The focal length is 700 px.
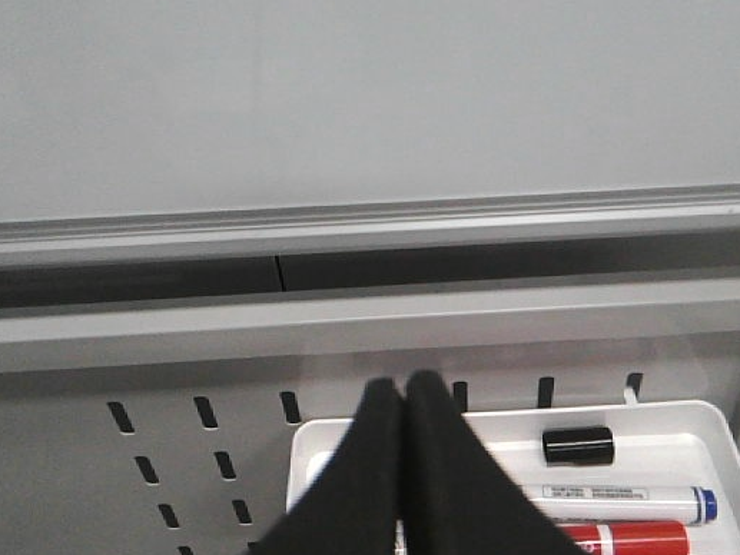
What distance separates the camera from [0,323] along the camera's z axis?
0.311 metres

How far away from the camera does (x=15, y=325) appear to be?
1.018 ft

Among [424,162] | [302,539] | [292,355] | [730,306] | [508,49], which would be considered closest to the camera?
[302,539]

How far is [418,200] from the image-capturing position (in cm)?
27.2

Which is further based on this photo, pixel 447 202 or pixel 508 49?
pixel 447 202

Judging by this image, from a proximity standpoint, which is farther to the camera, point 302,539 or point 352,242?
point 352,242

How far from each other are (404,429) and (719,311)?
0.820 ft

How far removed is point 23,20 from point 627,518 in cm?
29.8

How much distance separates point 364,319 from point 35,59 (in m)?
0.152

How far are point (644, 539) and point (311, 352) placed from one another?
0.158 m

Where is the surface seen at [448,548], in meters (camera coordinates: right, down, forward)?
(0.008, 0.026, 0.069)

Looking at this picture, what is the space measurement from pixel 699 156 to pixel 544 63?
74 mm

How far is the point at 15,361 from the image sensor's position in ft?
1.030

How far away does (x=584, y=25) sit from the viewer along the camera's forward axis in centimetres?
22.5

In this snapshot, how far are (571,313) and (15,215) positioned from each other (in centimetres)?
22.6

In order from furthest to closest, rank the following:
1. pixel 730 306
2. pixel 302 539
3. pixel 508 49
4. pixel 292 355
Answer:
1. pixel 292 355
2. pixel 730 306
3. pixel 508 49
4. pixel 302 539

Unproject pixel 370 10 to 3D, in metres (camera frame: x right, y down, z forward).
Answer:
(0.000, -0.086, 0.223)

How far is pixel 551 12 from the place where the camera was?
0.223 m

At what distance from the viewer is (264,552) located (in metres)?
0.070

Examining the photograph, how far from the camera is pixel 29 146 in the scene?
257 mm

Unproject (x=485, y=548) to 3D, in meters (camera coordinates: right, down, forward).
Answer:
(0.011, 0.026, 0.069)

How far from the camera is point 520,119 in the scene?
24.8 cm
